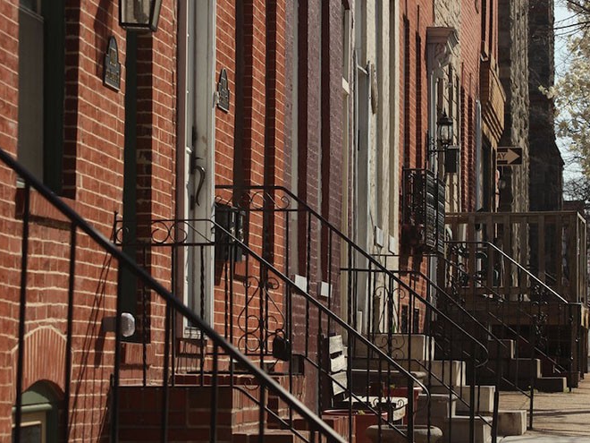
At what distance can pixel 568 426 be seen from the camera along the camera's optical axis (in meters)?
14.4

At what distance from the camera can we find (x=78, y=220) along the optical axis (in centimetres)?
549

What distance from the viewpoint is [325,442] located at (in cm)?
937

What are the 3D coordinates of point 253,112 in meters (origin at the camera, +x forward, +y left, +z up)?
(10.89, 0.32, 0.85)

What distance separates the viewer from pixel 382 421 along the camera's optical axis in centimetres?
1040

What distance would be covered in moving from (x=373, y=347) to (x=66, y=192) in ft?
7.72

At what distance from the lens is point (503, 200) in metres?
29.3

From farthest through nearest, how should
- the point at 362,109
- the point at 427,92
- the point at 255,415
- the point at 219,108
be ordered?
the point at 427,92 → the point at 362,109 → the point at 219,108 → the point at 255,415

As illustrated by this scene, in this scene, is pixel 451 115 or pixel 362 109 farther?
pixel 451 115

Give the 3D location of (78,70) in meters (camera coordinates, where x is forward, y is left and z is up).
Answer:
(7.51, 1.16, 0.81)

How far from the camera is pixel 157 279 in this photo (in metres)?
8.61

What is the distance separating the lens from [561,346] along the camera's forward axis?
20.8 m

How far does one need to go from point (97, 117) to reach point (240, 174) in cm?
313

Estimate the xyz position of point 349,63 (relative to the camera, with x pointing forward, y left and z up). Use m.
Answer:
(14.99, -0.59, 1.68)

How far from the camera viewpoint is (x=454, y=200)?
23.7m

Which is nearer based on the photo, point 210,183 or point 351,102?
point 210,183

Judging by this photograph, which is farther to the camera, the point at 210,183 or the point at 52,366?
the point at 210,183

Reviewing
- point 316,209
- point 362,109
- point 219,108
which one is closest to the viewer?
point 219,108

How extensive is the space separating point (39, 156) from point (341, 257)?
743cm

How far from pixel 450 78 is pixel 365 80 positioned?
7.87m

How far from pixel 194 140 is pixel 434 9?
42.3ft

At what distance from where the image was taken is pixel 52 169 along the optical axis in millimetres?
7550

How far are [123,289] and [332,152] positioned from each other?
545cm
